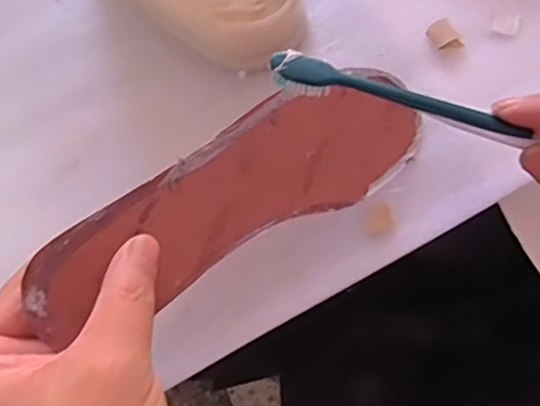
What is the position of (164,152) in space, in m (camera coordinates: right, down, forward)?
(-0.066, -0.032, 0.365)

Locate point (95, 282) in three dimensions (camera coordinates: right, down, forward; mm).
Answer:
(-74, 33, 257)

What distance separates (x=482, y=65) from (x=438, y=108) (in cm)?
15.1

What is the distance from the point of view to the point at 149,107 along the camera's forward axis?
37.9 cm

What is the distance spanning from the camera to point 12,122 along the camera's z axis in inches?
15.28

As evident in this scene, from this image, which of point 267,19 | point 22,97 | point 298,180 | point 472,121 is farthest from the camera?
point 22,97

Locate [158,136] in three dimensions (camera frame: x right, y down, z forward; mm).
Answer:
(-70, -43, 371)

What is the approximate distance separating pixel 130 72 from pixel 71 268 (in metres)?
0.179

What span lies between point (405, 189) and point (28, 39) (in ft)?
0.913

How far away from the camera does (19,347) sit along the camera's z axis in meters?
0.244

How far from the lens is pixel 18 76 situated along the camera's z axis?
1.309 feet

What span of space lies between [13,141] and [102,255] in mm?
169

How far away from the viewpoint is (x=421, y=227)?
355 mm

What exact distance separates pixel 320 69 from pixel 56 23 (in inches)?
9.24

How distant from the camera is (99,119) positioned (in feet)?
1.250

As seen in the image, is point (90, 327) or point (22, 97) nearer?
point (90, 327)

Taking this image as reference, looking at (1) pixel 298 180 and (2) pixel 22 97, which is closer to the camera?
(1) pixel 298 180

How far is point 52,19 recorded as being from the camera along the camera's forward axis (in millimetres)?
411

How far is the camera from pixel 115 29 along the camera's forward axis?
401 mm

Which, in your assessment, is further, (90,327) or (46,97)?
(46,97)

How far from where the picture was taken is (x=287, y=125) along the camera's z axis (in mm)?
316

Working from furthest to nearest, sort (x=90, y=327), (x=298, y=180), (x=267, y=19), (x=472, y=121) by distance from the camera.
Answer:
1. (x=267, y=19)
2. (x=298, y=180)
3. (x=472, y=121)
4. (x=90, y=327)

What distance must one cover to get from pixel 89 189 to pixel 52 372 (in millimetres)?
161
